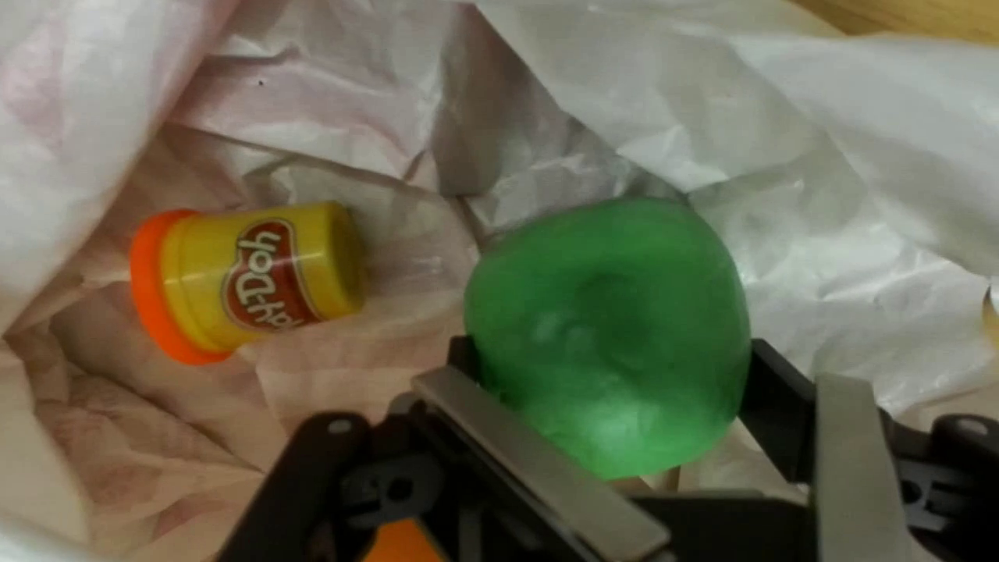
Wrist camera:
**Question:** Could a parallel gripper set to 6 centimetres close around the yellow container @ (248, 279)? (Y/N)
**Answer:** Y

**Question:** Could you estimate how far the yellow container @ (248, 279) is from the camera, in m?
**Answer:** About 0.170 metres

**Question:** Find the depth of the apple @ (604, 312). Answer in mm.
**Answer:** About 132 millimetres

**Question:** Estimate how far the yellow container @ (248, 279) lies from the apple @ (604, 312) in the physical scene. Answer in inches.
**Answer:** About 4.2 inches

